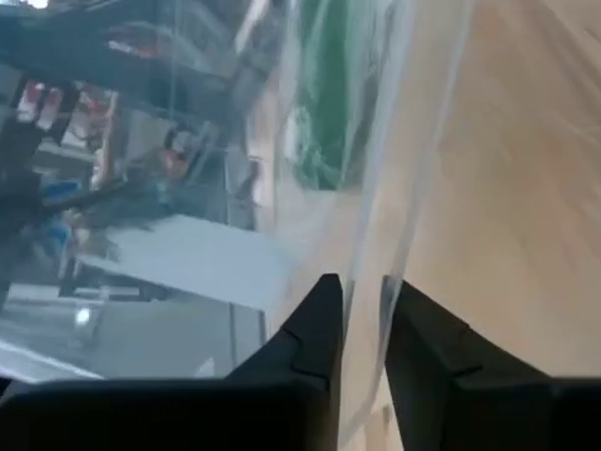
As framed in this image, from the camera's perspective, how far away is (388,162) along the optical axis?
0.268 m

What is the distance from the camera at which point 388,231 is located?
262 mm

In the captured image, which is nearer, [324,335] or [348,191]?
[324,335]

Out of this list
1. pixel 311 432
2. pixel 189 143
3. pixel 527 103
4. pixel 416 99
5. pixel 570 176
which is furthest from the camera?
pixel 189 143

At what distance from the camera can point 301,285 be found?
271mm

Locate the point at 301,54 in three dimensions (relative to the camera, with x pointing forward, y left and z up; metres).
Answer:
(0.286, -0.001, 0.120)

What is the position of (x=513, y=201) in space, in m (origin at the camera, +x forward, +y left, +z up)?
(0.187, -0.102, 0.012)

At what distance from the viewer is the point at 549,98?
179 millimetres

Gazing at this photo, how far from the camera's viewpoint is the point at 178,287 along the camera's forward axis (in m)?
0.293

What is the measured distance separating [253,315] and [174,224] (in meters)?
0.094

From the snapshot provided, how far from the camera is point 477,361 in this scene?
0.196ft

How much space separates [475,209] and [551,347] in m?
0.075

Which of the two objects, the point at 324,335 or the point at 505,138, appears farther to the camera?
the point at 505,138

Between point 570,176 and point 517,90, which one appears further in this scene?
point 517,90

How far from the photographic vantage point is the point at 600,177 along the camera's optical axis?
15.5 centimetres

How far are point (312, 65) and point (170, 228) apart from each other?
6.12 inches

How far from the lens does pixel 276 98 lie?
11.68 inches

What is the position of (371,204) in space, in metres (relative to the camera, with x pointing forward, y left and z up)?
(0.272, -0.048, 0.014)

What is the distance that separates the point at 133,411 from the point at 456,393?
45mm

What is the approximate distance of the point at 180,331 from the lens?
28.2cm

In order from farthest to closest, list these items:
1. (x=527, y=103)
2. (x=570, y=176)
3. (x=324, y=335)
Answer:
(x=527, y=103) → (x=570, y=176) → (x=324, y=335)

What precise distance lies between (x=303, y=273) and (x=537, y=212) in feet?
0.482

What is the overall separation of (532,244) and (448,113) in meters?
0.096
